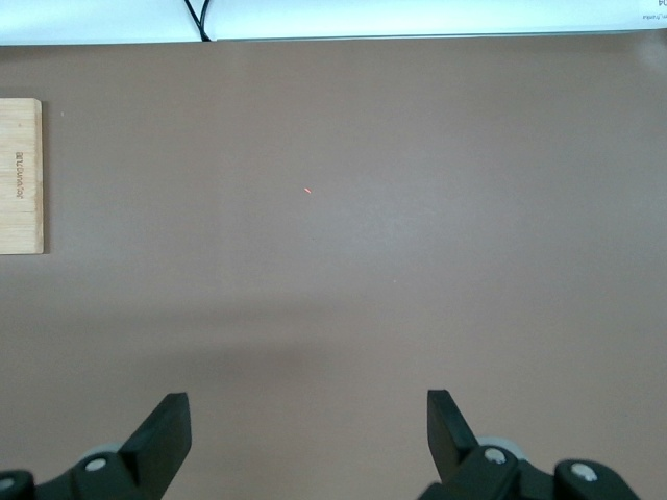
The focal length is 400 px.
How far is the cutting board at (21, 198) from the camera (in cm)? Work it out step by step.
Actual span ≈ 23.6 cm
Edges: (21, 99), (21, 253)
Span in pixels = 253 - 99 = 154 px
Depth = focal length × actual span / span in pixels = 400 × 23.6 / 154 = 61.3 cm
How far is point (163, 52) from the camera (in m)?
0.626
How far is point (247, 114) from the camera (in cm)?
62.7
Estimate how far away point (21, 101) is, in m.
0.611
